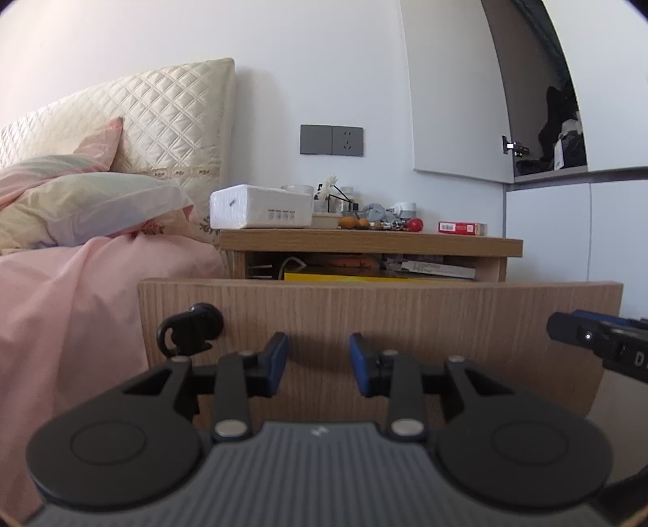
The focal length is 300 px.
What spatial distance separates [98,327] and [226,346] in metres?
0.138

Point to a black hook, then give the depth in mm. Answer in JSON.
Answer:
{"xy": [190, 328], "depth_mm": 140}

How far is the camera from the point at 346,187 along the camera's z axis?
2.387ft

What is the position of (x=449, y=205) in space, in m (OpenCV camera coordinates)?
(0.370, -0.183, 0.802)

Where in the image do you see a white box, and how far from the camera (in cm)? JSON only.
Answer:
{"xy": [259, 207], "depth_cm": 38.5}

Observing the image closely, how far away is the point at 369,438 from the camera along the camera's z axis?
5.6 centimetres

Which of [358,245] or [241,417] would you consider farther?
[358,245]

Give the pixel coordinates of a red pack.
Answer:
[461,228]

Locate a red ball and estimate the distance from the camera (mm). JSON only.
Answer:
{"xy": [414, 224], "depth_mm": 574}

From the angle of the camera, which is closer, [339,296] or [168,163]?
[339,296]

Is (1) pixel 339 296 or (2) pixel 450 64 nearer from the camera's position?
(1) pixel 339 296

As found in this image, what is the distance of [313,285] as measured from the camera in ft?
0.528

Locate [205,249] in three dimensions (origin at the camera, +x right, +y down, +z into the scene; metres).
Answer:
(-0.225, -0.037, 0.546)

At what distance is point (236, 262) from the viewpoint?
14.27 inches

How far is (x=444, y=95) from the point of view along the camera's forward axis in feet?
2.385

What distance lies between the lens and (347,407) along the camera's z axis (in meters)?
0.164

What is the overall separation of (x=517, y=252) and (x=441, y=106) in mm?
601

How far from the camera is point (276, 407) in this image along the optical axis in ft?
0.541

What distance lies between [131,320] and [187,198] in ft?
0.958

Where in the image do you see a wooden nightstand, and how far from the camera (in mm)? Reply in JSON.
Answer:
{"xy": [370, 242], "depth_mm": 337}

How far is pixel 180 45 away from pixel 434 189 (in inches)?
36.10

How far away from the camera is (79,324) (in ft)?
0.567
